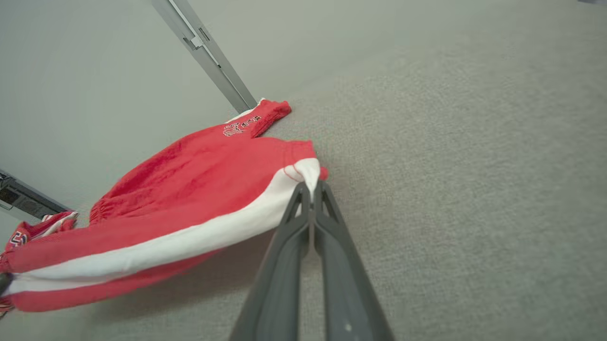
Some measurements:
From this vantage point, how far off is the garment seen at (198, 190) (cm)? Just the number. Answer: 25.8
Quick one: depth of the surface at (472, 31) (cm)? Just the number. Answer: 27.0
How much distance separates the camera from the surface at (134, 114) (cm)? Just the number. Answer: 74.3
